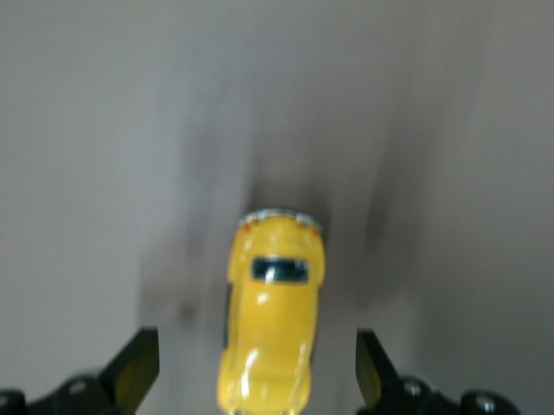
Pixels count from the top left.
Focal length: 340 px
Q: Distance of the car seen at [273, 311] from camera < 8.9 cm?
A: No
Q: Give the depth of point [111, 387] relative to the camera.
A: 11.3 cm
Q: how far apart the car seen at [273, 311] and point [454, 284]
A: 11.1 cm
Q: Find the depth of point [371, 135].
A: 17.4 cm
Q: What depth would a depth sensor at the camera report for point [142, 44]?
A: 16.2 cm
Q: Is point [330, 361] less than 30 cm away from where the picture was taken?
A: Yes
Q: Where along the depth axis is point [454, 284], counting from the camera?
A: 18.8 cm
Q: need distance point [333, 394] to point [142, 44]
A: 21.3 cm
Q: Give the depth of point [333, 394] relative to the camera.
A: 19.2 cm
